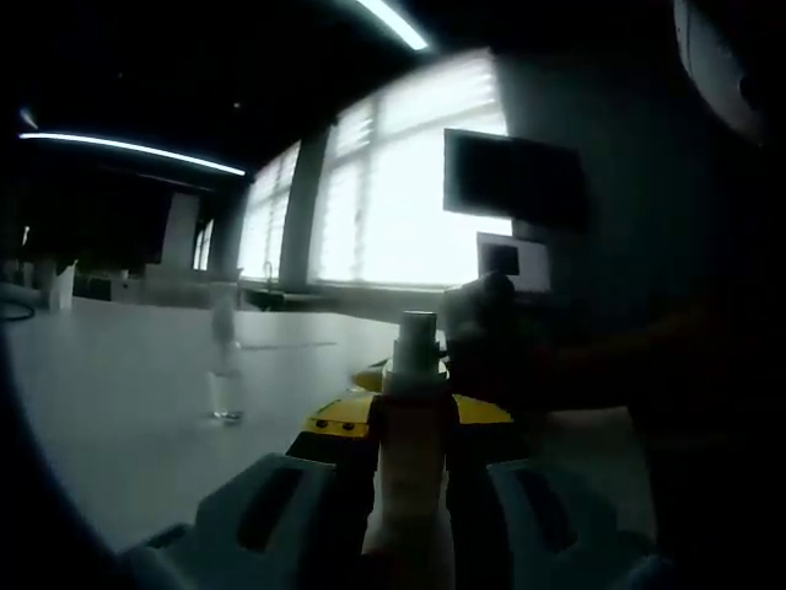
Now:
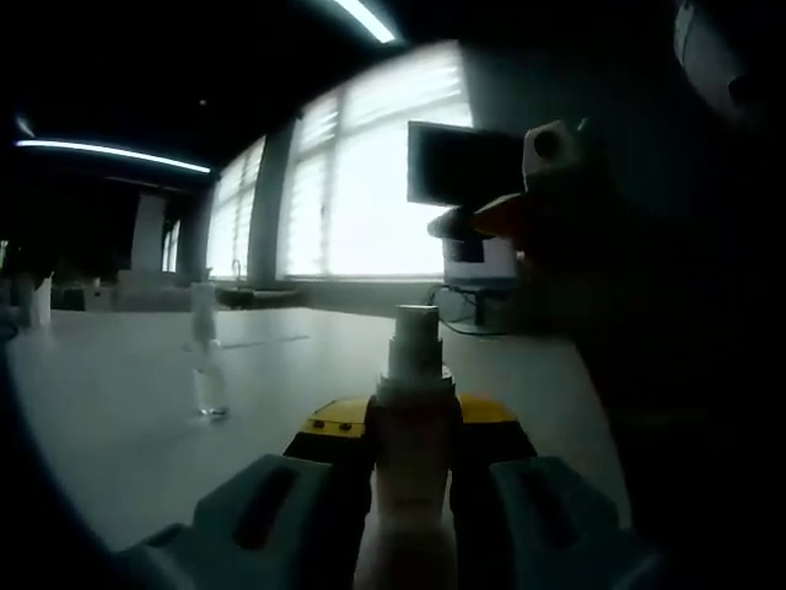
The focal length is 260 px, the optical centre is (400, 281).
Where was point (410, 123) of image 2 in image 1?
[447, 131]
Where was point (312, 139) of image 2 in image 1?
[347, 145]
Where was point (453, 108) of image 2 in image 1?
[488, 117]
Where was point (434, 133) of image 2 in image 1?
[471, 141]
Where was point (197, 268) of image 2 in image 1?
[228, 268]
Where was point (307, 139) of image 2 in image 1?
[342, 145]
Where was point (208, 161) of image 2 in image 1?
[241, 164]
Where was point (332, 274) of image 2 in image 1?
[365, 281]
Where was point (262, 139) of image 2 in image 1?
[297, 144]
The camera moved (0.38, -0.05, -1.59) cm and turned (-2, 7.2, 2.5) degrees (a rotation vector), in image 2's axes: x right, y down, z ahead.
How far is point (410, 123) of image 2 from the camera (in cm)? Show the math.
Match in image 1: (447, 131)
Lens distortion: too large to triangulate
Depth ≈ 92.7 cm
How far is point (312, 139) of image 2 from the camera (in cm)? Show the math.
Match in image 1: (347, 145)
Lens distortion: too large to triangulate
Depth ≈ 205.5 cm
